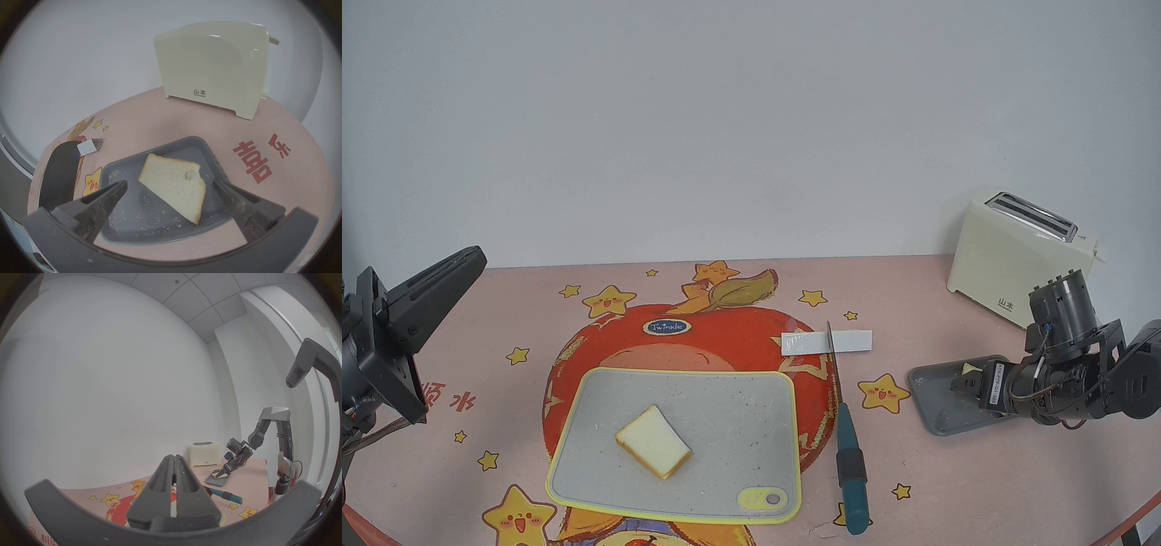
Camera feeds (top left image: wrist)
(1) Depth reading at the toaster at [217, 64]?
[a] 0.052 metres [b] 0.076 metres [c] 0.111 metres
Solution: [c]
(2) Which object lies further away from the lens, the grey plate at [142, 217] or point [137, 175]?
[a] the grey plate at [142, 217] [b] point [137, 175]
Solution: [b]
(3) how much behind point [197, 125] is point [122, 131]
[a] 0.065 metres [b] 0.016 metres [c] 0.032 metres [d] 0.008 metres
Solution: [c]
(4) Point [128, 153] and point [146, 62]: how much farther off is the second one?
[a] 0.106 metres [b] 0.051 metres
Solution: [a]
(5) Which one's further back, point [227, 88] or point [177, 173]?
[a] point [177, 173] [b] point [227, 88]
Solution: [b]
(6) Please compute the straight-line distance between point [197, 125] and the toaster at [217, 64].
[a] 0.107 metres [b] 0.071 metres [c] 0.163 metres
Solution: [a]
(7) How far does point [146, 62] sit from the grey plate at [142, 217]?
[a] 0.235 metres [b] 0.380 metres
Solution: [b]
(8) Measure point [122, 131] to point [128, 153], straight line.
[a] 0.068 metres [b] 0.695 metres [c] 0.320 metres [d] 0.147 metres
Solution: [a]
